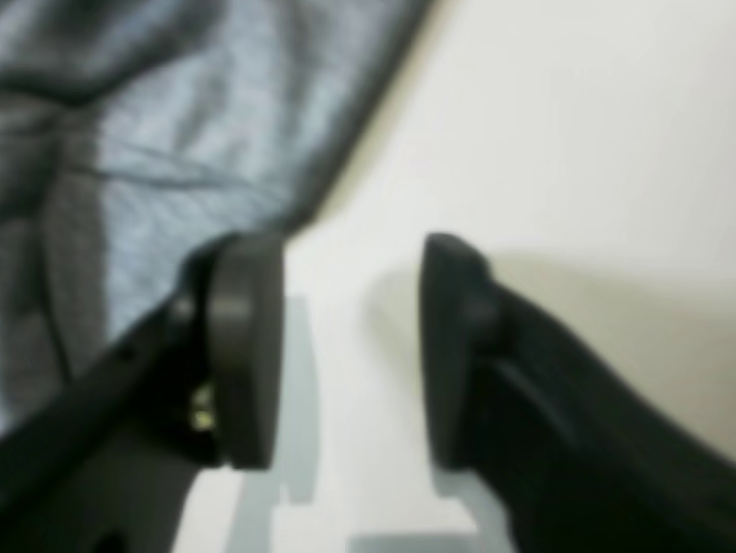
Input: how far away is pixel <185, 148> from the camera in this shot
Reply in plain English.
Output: Somewhere near 13.9 centimetres.
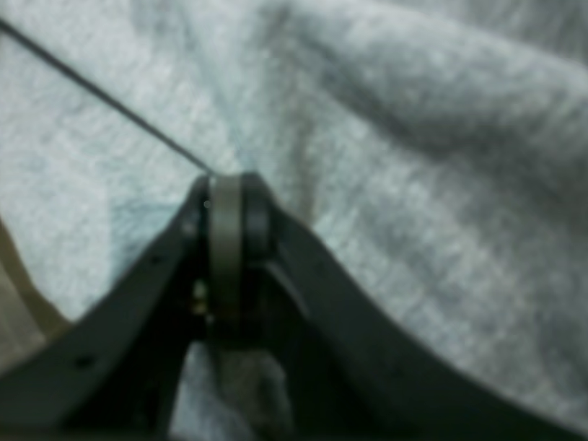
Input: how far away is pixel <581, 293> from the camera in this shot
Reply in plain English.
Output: Somewhere near 11.4 centimetres.
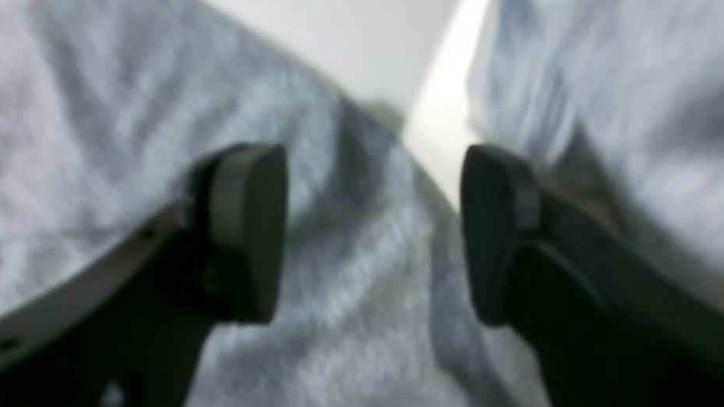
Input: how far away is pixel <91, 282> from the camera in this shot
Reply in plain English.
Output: Somewhere near 6.6 centimetres.
